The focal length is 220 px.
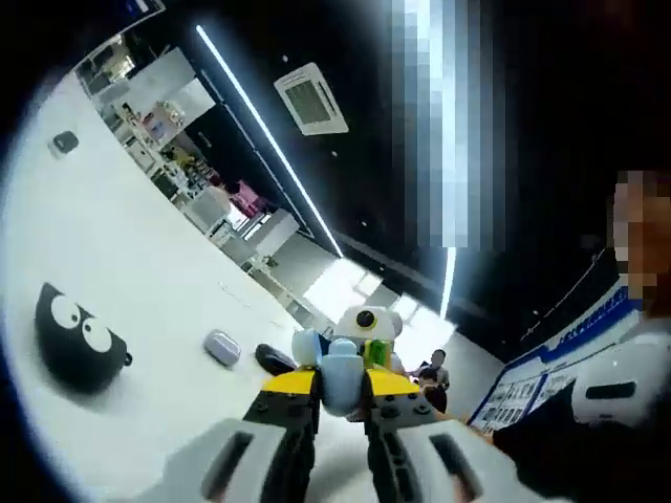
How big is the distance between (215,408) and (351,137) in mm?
2815

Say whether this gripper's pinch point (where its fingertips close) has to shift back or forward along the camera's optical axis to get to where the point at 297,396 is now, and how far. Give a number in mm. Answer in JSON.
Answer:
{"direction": "back", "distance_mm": 47}

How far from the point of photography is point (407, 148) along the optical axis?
2029 millimetres

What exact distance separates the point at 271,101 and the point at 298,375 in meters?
3.619

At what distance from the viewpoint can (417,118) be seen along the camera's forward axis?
1.638 meters

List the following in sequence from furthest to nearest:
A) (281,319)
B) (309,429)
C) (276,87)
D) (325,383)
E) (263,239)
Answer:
(263,239) → (276,87) → (281,319) → (325,383) → (309,429)

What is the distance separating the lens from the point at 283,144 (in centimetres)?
337.2

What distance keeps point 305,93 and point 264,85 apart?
1.029 m

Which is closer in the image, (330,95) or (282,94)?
(330,95)

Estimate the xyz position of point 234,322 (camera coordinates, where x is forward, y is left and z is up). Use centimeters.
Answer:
(38.6, 20.6, -11.1)

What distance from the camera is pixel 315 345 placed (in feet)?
0.394

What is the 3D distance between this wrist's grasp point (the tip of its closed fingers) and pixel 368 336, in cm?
13.5

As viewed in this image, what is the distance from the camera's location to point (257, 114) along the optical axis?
2.868 metres

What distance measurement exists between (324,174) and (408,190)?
1.545 meters

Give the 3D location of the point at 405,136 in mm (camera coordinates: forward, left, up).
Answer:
(1912, -669, 1315)

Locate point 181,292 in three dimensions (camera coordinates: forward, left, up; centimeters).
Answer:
(27.5, 24.4, -4.3)

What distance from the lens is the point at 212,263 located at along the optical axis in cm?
64.3

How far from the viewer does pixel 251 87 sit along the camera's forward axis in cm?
240.4

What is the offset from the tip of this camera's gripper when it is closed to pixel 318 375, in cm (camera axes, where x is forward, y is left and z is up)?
(-2.0, 0.9, -0.7)

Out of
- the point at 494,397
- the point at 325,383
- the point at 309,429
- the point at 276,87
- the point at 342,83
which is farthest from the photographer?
the point at 494,397

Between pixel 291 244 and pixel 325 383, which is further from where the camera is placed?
pixel 291 244

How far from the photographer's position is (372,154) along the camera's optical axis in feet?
7.954

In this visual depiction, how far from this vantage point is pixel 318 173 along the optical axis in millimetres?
3527

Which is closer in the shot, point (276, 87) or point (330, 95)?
point (330, 95)

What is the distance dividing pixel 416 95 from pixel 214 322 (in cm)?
212.8

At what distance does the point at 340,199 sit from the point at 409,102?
2.377 meters

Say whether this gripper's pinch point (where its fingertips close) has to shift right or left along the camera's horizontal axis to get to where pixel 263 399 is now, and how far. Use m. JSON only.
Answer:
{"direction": "left", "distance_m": 0.028}
